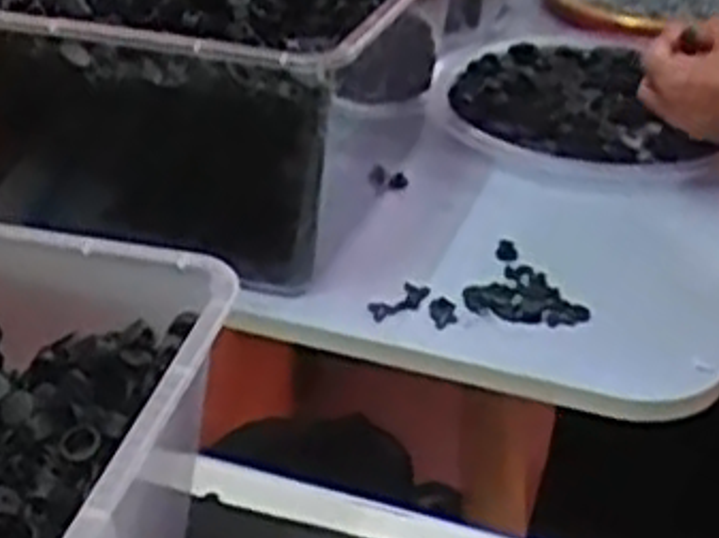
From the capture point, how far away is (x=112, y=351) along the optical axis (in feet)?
1.699

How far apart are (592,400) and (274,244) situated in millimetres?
181

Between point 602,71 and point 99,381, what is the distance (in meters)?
0.530

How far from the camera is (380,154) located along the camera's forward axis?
0.783m

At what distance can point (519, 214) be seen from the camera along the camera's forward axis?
2.490 feet

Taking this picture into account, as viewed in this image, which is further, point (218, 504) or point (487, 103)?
point (487, 103)

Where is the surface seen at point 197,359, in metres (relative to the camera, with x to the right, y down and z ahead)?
(-0.061, 0.034, 0.466)

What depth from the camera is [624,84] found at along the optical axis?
0.888 metres

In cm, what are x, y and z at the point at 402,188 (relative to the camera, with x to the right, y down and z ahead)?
(2.7, -5.1, 78.3)

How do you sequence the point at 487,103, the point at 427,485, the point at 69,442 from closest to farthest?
the point at 69,442 → the point at 487,103 → the point at 427,485

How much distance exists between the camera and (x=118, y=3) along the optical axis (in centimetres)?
69.2

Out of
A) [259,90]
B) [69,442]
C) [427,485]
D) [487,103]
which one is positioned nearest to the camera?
[69,442]

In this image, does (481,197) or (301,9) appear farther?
(481,197)

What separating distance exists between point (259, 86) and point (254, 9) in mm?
124

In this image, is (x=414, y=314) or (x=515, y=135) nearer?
(x=414, y=314)

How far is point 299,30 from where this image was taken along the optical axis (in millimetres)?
680

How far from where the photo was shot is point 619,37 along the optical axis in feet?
3.284

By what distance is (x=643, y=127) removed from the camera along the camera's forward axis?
84.0 cm

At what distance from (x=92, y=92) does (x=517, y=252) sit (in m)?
0.255

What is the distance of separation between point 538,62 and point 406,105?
6.53 inches

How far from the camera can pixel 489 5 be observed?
1007 mm

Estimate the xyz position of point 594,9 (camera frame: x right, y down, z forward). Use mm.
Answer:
(204, -225, 1061)

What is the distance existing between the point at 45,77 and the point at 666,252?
374 mm
